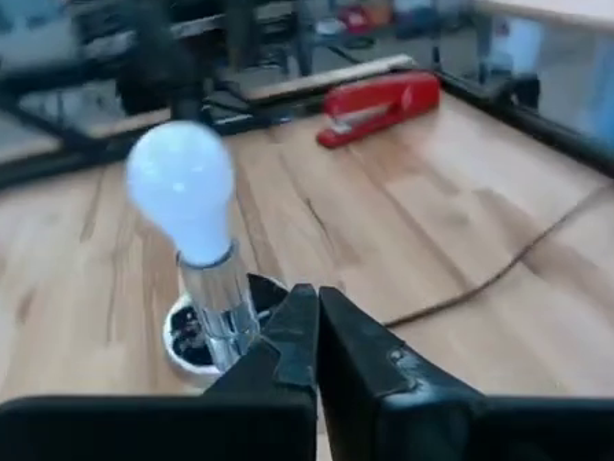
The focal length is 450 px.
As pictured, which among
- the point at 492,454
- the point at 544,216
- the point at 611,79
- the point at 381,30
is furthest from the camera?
the point at 381,30

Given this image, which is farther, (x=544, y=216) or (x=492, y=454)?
(x=544, y=216)

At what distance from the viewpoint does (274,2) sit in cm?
36.7

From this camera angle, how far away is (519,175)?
1.542 ft

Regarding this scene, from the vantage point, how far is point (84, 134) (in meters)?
0.581

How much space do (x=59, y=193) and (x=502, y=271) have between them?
515 mm

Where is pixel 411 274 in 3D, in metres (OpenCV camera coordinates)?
(0.083, 0.035, 0.364)

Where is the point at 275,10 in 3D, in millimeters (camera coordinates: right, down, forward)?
(-27, -185, 371)

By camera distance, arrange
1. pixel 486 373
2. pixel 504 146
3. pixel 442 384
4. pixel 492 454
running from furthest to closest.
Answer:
pixel 504 146 → pixel 486 373 → pixel 442 384 → pixel 492 454

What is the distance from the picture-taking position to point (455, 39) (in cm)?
290.8

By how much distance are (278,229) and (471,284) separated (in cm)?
18.2

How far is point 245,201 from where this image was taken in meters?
0.485

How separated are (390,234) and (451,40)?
9.537 feet

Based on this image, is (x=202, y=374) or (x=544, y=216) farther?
(x=544, y=216)

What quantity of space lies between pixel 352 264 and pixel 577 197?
0.225m

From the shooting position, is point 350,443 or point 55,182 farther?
point 55,182

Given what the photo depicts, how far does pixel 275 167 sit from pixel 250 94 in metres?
0.210

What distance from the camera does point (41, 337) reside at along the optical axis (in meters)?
0.342

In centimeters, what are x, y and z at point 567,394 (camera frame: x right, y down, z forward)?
(14.8, 9.3, 26.3)

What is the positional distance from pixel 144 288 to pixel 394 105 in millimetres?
383

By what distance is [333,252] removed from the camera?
15.64 inches

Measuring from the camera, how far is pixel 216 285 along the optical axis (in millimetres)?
263

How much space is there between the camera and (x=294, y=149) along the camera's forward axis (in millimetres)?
579
